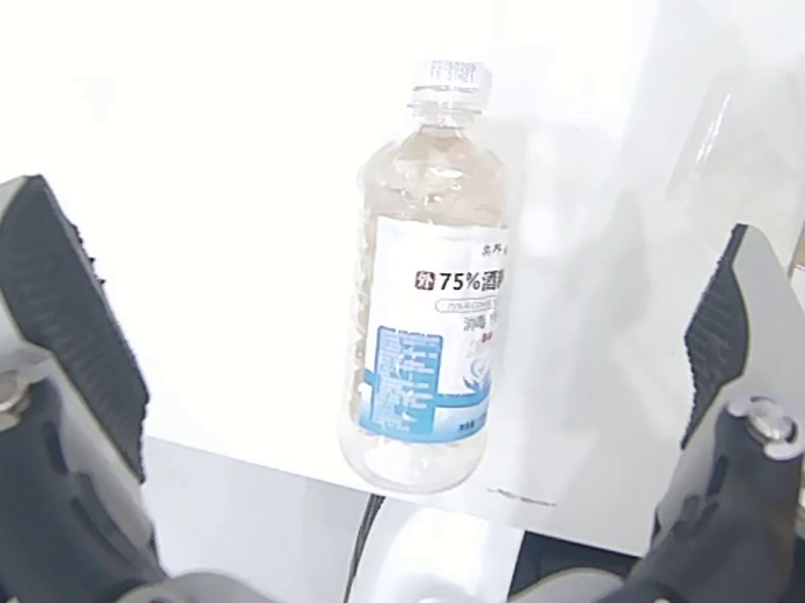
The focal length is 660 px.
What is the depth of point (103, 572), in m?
0.068
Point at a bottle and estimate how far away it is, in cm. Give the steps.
Pixel: (432, 261)
Endpoints: (411, 494), (445, 61)
Apparent span = √((445 − 411)² + (494 − 61)²) = 434 px
Physical span ≈ 17.8 cm
Distance = focal length × physical span ÷ apparent span = 660 × 17.8 ÷ 434 = 27.1 cm
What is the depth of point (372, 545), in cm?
71.7
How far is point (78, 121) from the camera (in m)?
0.318
